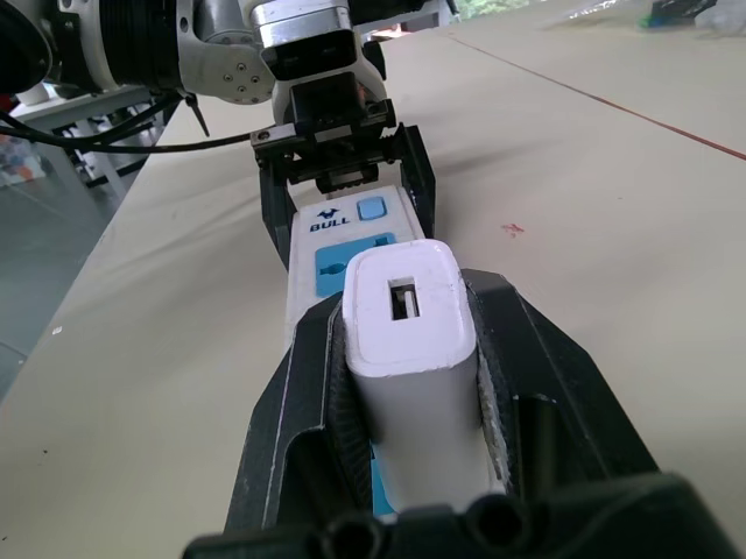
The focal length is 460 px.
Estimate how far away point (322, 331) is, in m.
0.079
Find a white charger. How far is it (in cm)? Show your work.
Position in the image: (413, 360)
Edges: (359, 388), (477, 368)
Size in the image = sqrt((477 - 359)**2 + (388 - 368)**2) = 120 px
Actual size ~ 1.9 cm
Distance = focal length * actual size / size in the image = 460 * 1.9 / 120 = 7.3 cm
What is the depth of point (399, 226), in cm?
18.7
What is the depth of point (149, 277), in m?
0.272
